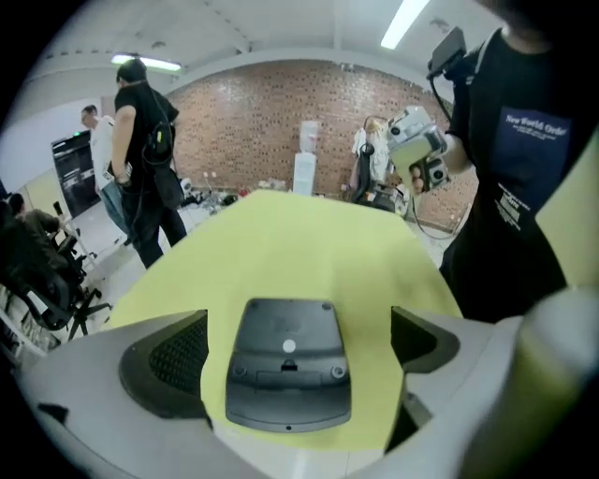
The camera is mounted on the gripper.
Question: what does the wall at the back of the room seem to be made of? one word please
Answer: brick

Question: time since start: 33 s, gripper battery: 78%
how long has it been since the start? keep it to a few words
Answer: 33 seconds

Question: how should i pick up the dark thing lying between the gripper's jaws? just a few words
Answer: grip it gently by its sides

Question: Point (x=299, y=138) closer than the table at (x=309, y=253)? Reply YES or NO.
Answer: NO

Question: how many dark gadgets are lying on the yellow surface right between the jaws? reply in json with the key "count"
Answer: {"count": 1}

